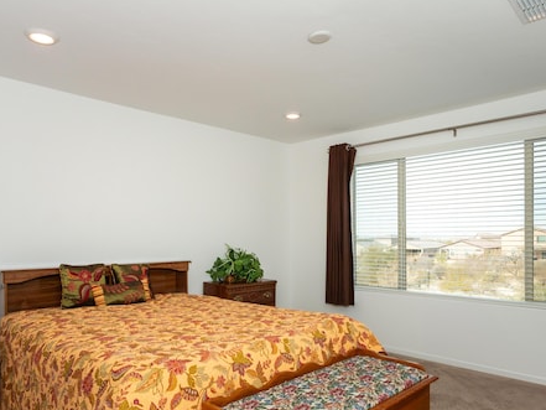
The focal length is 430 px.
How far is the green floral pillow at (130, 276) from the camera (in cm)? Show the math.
Opposite edges: (111, 264), (151, 297)
Actual span ≈ 43.0 cm
Span in the image = √((151 − 111)² + (297 − 264)²) = 52 px
Distance from the camera = focal length × actual span ÷ span in the image = 430 × 43.0 ÷ 52 = 355.6 cm
